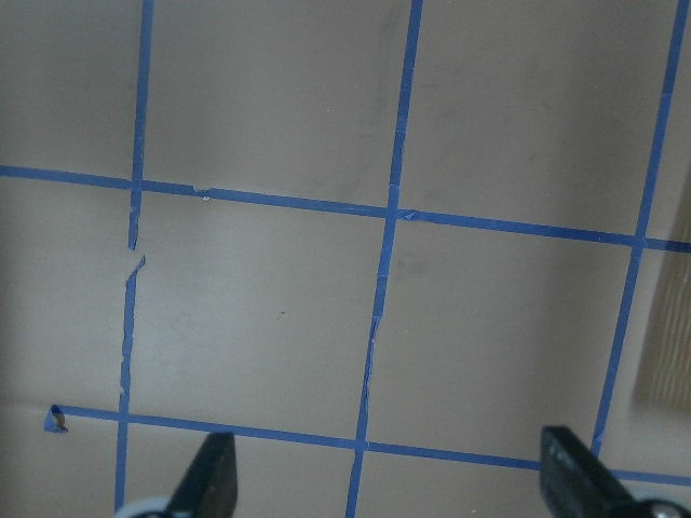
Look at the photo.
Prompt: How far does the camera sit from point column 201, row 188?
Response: It's roughly 0.478 meters from the lens.

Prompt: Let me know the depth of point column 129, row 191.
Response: I'd say 0.479 meters.

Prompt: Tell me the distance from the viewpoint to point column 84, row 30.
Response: The depth is 0.457 meters.

